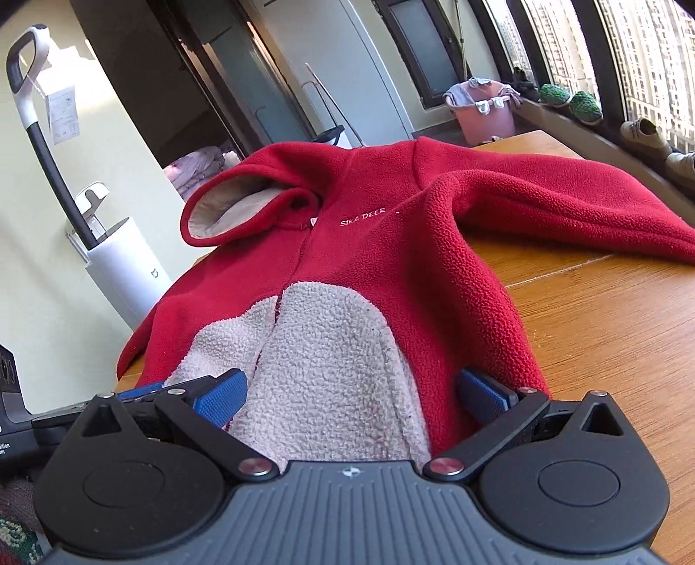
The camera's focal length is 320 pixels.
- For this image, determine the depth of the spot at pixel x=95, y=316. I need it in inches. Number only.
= 21.9
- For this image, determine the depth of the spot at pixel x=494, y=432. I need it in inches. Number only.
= 2.6
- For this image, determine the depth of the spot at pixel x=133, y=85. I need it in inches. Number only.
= 53.8
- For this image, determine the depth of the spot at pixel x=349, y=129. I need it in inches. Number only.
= 86.1
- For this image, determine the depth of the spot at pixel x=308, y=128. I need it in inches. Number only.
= 87.4
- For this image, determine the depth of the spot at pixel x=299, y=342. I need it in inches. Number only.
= 7.6
